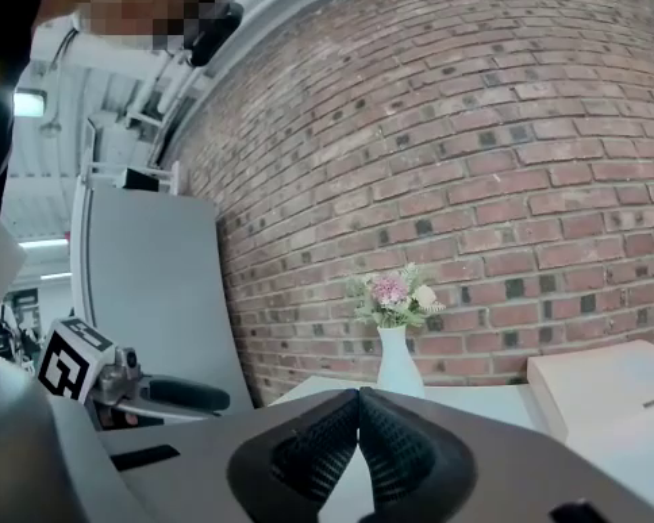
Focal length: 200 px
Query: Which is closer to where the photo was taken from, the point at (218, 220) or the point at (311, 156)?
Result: the point at (311, 156)
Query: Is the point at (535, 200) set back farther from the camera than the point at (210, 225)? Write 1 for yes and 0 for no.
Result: 0
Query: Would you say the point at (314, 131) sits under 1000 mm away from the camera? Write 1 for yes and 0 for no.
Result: 1
